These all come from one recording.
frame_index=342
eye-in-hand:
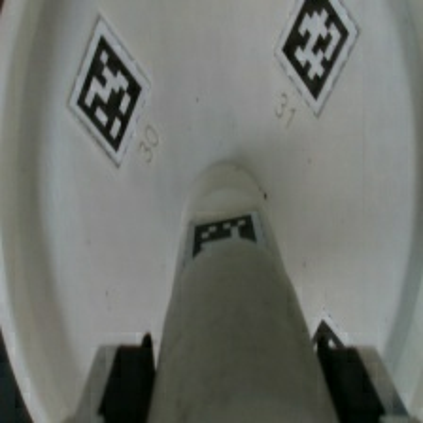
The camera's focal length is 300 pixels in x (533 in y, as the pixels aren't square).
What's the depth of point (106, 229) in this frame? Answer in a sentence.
The depth is 13.8 cm.
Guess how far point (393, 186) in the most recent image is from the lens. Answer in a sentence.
Point (393, 186) in the most recent image sits about 13.5 cm away.
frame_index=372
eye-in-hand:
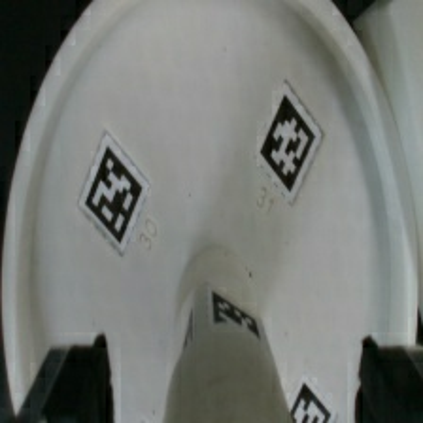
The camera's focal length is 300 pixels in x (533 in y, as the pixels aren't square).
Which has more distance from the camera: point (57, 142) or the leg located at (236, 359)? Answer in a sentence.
The farther one is point (57, 142).
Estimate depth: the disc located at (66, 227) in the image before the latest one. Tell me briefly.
Estimated at 13.8 cm.
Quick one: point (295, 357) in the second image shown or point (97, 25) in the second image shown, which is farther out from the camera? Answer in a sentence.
Point (295, 357) in the second image shown is further away.
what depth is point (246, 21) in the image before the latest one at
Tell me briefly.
Looks like 12.3 cm.
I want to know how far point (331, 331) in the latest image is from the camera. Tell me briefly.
16.3 cm.
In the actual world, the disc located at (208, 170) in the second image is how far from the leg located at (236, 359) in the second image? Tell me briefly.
Around 7.1 cm.
